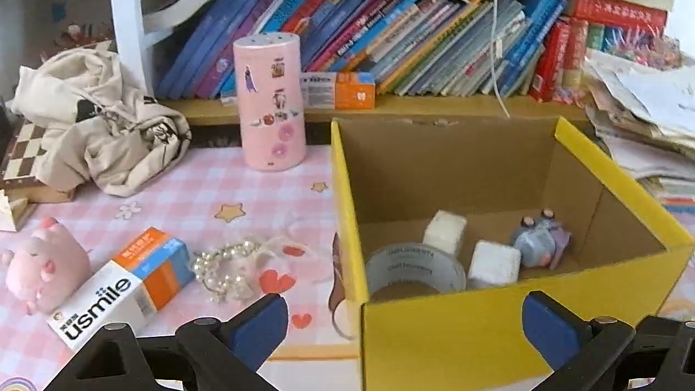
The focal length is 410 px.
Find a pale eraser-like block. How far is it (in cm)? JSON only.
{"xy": [443, 234], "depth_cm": 35.0}
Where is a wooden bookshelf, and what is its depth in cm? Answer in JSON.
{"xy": [204, 111], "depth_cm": 56.3}
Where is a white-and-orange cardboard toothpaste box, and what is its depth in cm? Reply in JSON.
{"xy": [127, 291], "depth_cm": 27.4}
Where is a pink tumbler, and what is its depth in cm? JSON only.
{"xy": [268, 60], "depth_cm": 43.1}
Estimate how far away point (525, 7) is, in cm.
61.2
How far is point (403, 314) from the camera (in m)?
0.203
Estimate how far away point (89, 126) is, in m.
0.413
